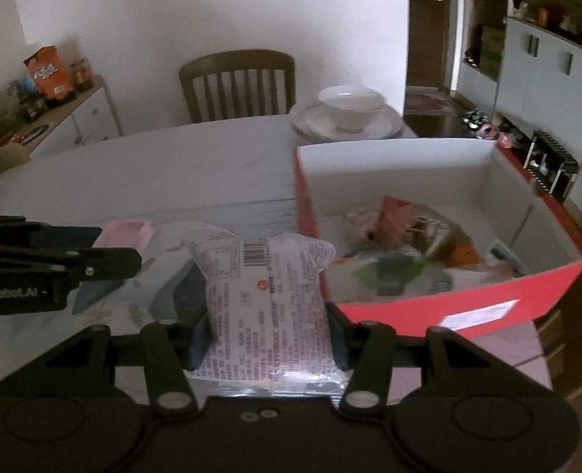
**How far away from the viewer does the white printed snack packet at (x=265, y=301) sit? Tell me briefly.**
Maybe 4.9 inches.

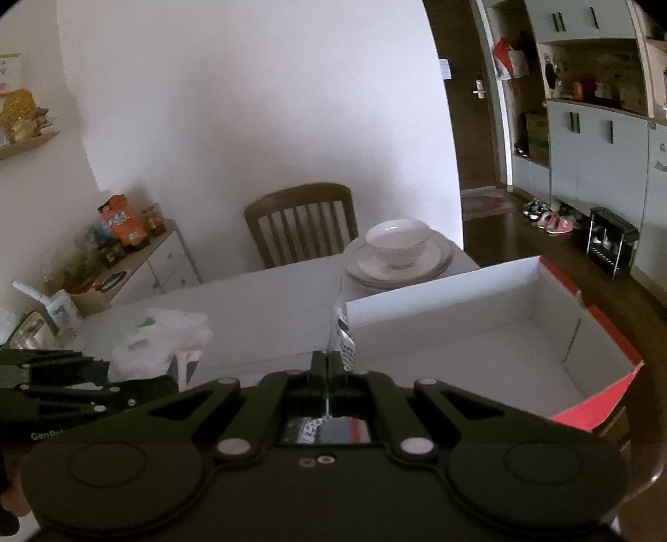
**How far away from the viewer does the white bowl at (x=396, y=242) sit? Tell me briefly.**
Maybe 21.3 inches.

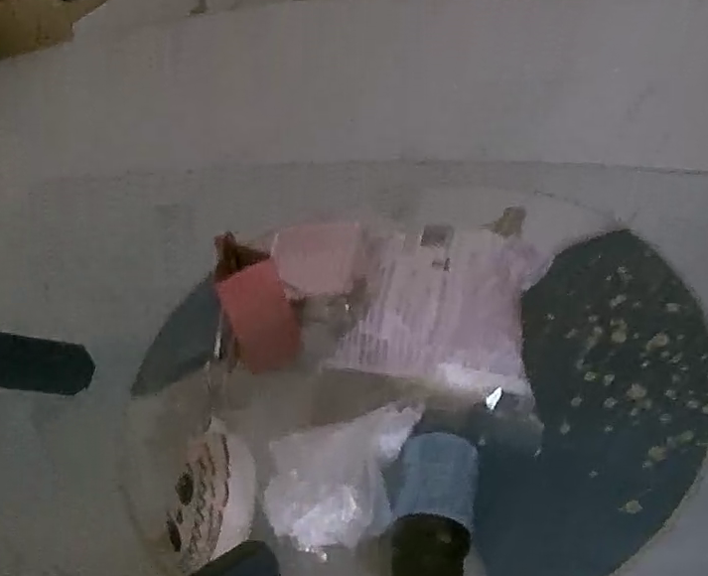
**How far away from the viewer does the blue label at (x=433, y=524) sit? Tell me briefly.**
Maybe 8.4 inches.

